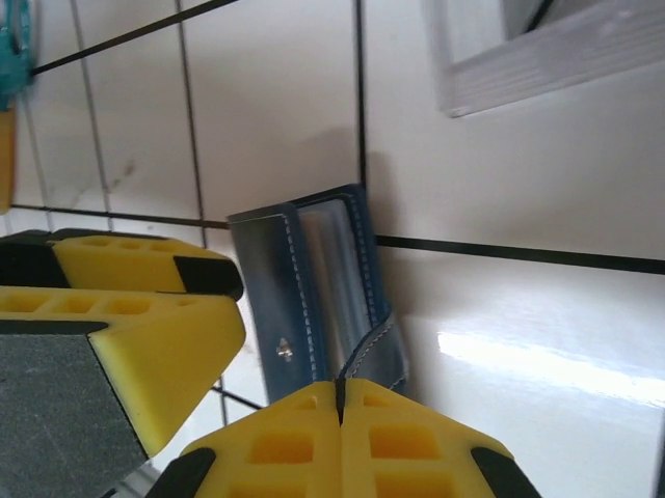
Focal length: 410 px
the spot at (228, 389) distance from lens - 23.7 centimetres
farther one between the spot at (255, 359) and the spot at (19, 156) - The spot at (19, 156)
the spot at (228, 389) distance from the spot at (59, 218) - 20.6 centimetres
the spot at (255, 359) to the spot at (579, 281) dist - 15.6 centimetres
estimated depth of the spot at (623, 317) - 11.6 centimetres
